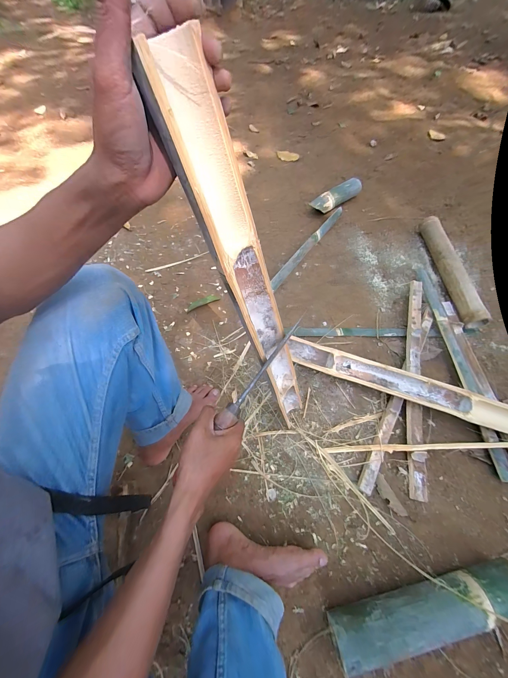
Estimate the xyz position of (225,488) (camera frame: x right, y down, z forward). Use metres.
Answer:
(-0.068, 0.353, 0.599)

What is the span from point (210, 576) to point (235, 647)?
3.70 inches

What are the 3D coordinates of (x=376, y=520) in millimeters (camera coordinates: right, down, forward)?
(278, 412, 574)

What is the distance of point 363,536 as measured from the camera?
1.829 feet

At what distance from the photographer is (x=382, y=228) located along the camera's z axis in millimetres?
1104

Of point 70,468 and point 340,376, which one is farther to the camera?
point 340,376

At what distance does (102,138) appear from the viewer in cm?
18.7

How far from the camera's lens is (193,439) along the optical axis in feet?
1.07

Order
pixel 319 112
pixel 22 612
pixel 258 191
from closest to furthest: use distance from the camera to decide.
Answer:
pixel 22 612
pixel 258 191
pixel 319 112

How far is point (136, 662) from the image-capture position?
22.2 centimetres

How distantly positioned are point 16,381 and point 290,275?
820 mm

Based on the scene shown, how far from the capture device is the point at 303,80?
6.234 ft

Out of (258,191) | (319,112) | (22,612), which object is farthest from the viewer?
(319,112)

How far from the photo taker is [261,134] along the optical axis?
1538mm

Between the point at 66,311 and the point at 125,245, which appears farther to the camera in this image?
the point at 125,245

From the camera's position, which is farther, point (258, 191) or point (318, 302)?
point (258, 191)

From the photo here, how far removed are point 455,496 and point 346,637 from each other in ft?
1.27

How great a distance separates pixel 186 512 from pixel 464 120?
2.38 meters

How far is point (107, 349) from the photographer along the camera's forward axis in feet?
1.15

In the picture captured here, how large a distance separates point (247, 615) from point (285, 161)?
1.71 m

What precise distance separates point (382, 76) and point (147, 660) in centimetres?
299.1

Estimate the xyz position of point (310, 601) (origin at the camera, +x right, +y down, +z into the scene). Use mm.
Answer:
(111, 520, 501)

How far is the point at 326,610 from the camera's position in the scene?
491 mm
